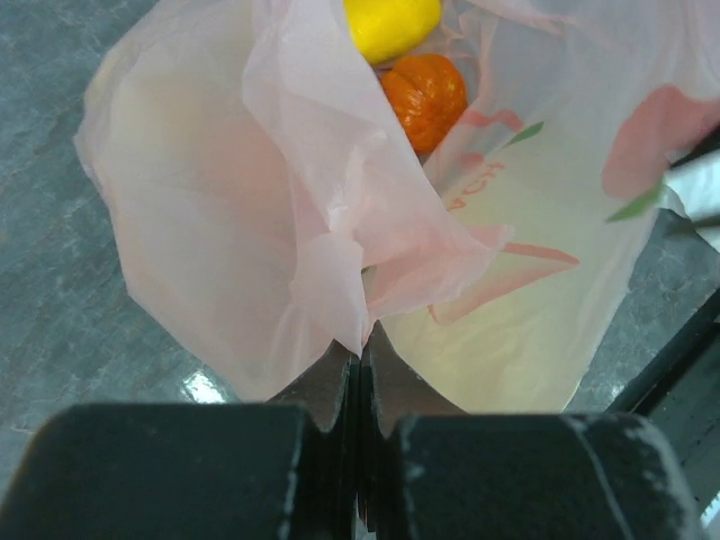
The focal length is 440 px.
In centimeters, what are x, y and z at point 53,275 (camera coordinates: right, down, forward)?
(-22.9, 0.2, 32.0)

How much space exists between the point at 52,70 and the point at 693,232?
0.62 m

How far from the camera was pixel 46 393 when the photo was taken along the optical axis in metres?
0.31

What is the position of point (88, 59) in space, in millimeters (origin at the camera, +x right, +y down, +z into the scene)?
(-216, -165, 338)

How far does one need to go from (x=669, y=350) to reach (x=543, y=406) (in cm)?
17.0

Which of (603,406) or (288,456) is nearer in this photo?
(288,456)

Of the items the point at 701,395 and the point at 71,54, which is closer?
the point at 71,54

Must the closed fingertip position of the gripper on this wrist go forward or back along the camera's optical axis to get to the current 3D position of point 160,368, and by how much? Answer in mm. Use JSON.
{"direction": "forward", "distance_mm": 183}

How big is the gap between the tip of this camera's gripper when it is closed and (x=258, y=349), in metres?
0.21

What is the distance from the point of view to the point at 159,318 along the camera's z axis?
0.33m

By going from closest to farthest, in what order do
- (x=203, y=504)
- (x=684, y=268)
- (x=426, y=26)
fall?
(x=203, y=504) < (x=426, y=26) < (x=684, y=268)

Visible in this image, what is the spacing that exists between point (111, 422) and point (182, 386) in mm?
334

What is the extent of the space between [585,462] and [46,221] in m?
0.39

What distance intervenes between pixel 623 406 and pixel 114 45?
55.9 centimetres

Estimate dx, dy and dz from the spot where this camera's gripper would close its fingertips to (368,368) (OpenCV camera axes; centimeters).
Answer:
(0.2, 0.3, -4.9)

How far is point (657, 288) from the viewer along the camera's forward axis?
1.498 feet

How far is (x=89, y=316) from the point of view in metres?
0.32

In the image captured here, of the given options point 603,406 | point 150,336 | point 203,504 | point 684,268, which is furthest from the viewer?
point 684,268

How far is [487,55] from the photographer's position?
376 millimetres

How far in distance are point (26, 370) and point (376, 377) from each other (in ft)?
1.08

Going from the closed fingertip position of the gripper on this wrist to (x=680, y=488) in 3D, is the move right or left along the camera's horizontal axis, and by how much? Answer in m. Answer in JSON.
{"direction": "right", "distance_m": 0.024}

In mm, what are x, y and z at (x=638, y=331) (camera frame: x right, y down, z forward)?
(278, 61, 446)

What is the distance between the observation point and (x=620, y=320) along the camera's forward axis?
1.447 feet

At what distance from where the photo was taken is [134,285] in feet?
1.08

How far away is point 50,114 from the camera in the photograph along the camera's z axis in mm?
328

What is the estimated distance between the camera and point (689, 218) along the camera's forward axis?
0.46 meters

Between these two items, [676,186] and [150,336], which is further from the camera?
[676,186]
